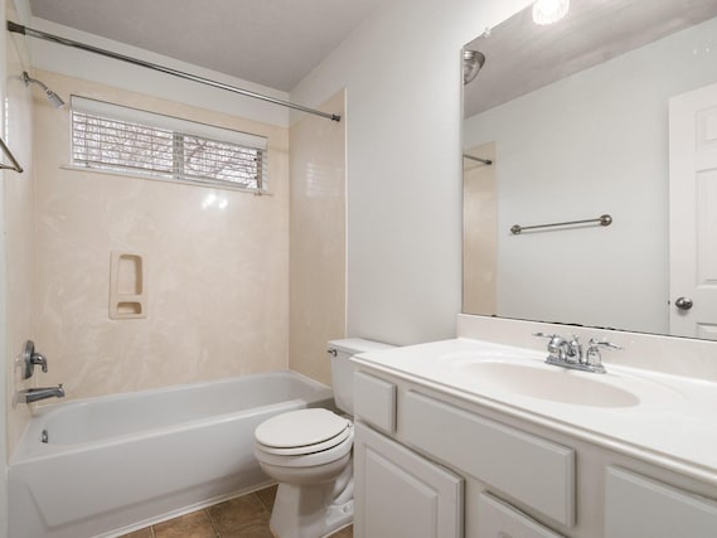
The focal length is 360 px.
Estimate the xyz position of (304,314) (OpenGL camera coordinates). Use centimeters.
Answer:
(-39, -32, -251)

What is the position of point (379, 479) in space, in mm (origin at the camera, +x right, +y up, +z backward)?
(62, -615, -1041)

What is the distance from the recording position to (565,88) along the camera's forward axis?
1.18m

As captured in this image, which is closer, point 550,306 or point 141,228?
point 550,306

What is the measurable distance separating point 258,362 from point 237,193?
1.21m

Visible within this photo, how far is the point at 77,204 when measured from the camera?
1.95m

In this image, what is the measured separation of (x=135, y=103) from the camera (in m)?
2.13

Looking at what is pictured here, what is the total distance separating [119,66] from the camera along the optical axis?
2.07m

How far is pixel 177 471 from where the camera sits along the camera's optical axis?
1.61 metres

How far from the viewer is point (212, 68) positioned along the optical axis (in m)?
2.38

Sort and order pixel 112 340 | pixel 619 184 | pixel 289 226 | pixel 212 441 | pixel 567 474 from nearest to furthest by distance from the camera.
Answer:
pixel 567 474 → pixel 619 184 → pixel 212 441 → pixel 112 340 → pixel 289 226

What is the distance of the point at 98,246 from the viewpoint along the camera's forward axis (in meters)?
2.01

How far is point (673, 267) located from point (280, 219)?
2258 mm

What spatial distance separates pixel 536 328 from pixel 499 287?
0.66 ft

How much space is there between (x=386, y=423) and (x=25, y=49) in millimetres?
2380

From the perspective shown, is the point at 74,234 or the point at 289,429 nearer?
the point at 289,429

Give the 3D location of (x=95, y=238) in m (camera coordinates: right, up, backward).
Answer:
(-1.51, 0.17, -2.00)

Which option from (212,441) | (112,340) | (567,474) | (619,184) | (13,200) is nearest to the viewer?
(567,474)

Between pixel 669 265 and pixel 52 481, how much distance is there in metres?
2.23

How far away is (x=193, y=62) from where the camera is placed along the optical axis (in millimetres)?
2301

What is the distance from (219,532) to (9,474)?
836 mm

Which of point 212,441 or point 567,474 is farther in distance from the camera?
point 212,441

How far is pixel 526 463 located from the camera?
2.24 feet
